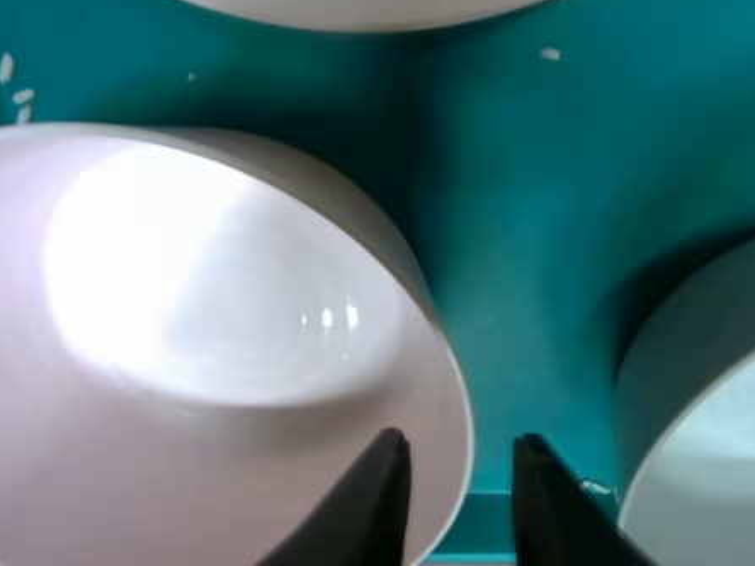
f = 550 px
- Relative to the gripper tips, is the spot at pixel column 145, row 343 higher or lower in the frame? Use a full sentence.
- In the frame, the spot at pixel column 145, row 343 appears higher than the gripper tips.
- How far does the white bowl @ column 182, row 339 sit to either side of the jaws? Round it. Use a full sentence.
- The lateral offset of the white bowl @ column 182, row 339 from the gripper fingertips is 0.07m to the left.
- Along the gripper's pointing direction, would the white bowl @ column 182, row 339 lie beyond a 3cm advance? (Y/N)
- Y.
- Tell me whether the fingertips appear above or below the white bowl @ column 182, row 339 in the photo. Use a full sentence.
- In the photo, the fingertips are below the white bowl @ column 182, row 339.
